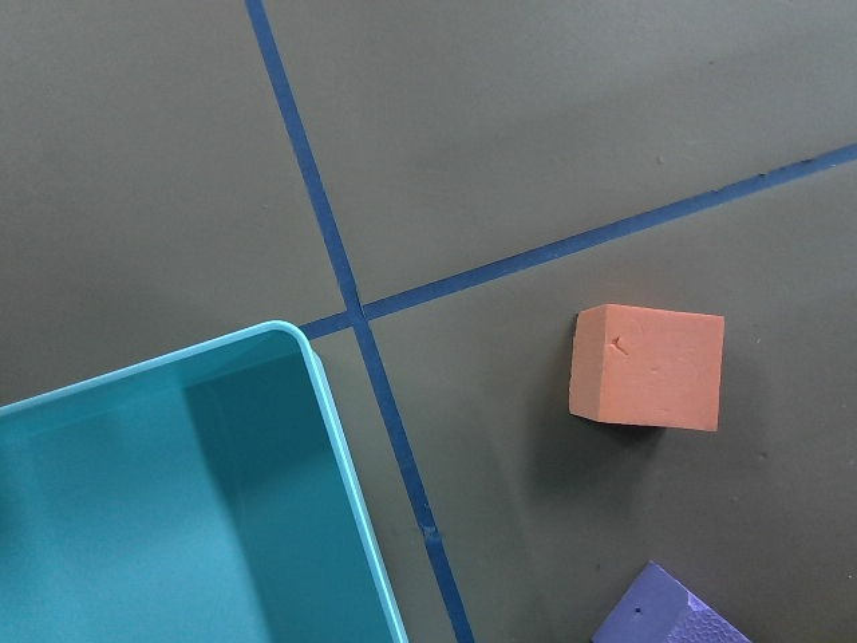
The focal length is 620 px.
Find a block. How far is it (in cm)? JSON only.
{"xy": [644, 362], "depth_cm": 32.1}
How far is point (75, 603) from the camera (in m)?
0.35
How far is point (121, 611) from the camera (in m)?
0.35
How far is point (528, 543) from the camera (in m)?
0.37
